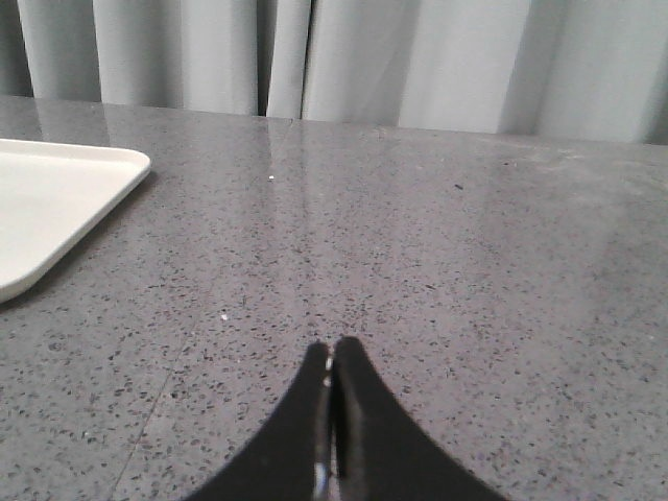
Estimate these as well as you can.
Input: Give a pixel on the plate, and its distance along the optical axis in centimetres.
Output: (52, 199), 36.2 cm
